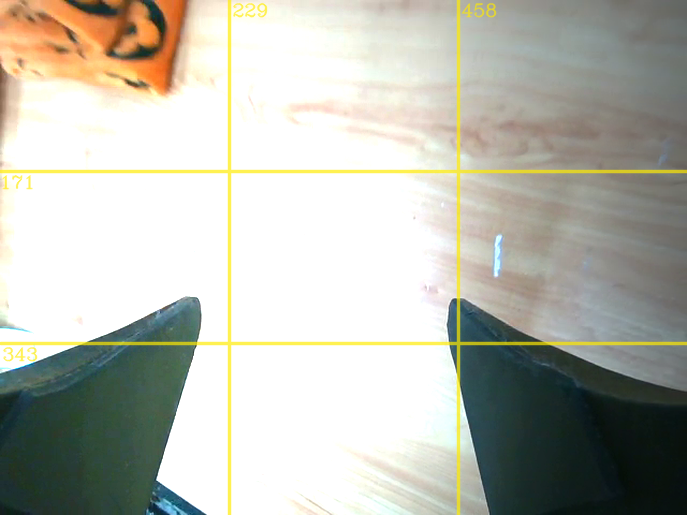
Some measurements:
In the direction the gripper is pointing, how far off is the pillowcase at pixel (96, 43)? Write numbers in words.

two hundred forty-six millimetres

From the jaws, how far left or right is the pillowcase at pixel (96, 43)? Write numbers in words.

left one hundred eighty millimetres

